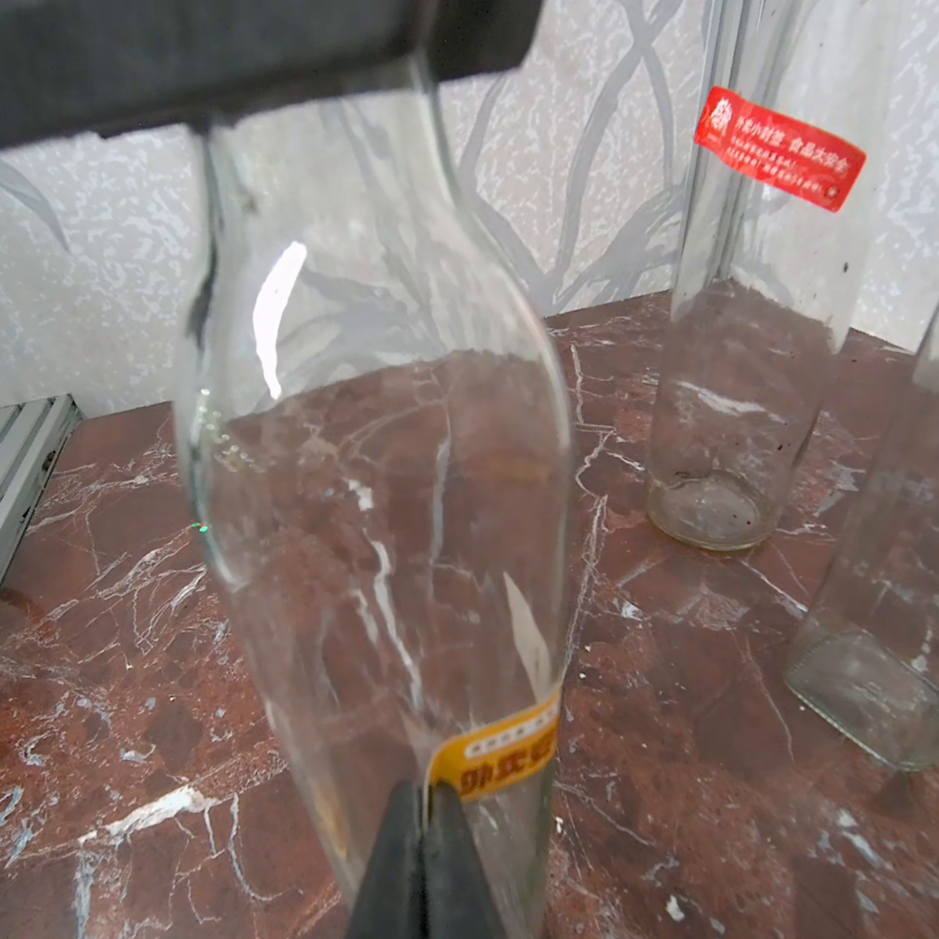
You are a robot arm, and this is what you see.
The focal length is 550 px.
Can you estimate how long the orange label at (765, 144) is, in centimeters? Leave out the unit. -> 6.7
For this image, determine the depth of the bottle at (775, 235). [centimeters] Leave out the unit. -> 22.2
Tell me the distance from the viewpoint to the orange label at (765, 144). [centimeters] Leave out the unit. -> 21.0
